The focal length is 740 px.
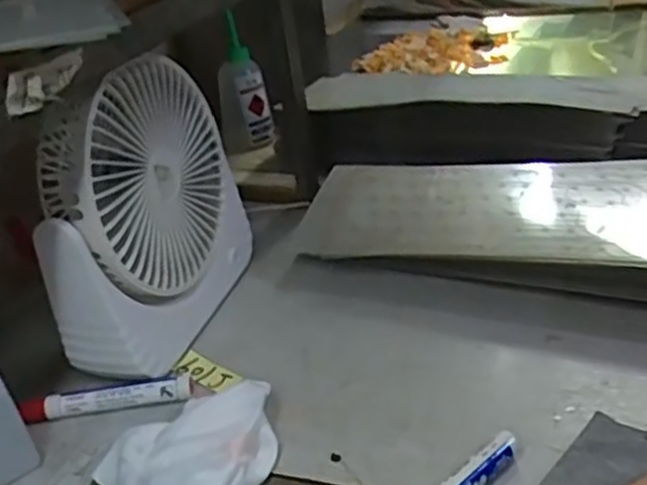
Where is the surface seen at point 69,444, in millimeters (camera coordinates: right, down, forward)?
(-167, 134, 487)

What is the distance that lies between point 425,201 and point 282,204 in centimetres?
19.5

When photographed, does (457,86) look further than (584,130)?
Yes

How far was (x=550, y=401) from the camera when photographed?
0.45 m

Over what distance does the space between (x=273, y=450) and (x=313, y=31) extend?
106.7 cm

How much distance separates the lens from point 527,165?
0.61 m

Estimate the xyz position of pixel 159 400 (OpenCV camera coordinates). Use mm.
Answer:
(-111, 107, 498)

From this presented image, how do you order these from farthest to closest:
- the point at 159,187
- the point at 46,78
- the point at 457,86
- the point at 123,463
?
the point at 457,86, the point at 159,187, the point at 123,463, the point at 46,78

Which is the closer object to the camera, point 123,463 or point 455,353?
point 123,463

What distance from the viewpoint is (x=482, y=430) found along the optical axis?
437mm

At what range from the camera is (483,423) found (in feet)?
1.45

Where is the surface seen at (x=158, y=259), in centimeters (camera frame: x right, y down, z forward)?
(-11.5, 1.2, 51.6)

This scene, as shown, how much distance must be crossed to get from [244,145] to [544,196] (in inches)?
17.22

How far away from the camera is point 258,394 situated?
45.0cm

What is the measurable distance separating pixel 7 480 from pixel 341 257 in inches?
11.19

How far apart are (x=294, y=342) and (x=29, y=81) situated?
25.6 cm

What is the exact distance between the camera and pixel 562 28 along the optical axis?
1319mm

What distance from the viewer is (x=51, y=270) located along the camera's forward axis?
1.544 ft

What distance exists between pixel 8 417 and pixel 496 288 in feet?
1.15

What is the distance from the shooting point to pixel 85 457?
0.47 metres

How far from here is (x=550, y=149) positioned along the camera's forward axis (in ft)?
2.29

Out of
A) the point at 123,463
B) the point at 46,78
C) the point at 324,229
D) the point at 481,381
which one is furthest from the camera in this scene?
the point at 324,229

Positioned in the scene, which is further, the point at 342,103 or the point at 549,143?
the point at 342,103
